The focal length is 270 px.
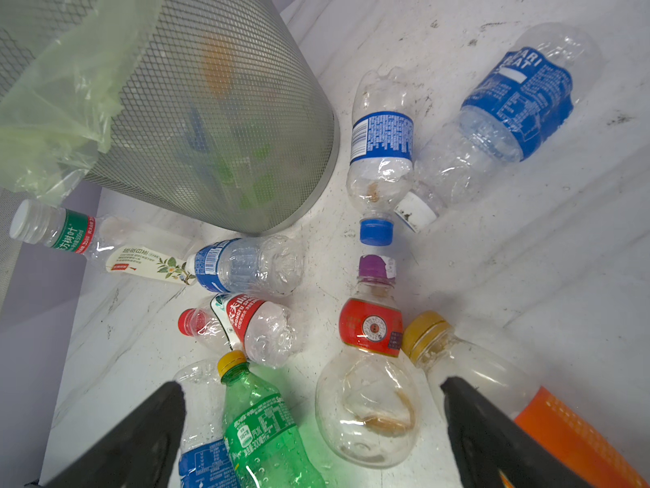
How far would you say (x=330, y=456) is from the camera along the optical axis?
0.257 meters

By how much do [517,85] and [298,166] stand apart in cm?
18.8

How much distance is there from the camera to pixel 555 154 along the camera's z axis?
22.8 cm

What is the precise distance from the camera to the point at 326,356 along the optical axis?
0.926ft

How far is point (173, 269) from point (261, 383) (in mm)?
199

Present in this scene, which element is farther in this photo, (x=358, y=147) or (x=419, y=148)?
(x=419, y=148)

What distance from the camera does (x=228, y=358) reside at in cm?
29.1

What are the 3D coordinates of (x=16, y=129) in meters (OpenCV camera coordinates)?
(-0.151, -0.052, 0.123)

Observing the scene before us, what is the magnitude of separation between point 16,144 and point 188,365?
1.047 ft

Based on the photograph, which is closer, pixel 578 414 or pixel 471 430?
pixel 471 430

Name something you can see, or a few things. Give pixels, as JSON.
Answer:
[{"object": "loose bottles", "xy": [368, 406]}]

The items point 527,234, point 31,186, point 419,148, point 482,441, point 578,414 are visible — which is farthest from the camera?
point 419,148

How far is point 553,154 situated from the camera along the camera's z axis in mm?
229

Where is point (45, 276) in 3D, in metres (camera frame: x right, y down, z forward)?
(-0.637, 0.069, 0.587)

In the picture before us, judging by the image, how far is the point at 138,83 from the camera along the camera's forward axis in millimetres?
153

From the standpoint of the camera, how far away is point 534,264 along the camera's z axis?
0.218 m

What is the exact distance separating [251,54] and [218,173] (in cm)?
9.1

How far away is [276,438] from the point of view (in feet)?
0.770
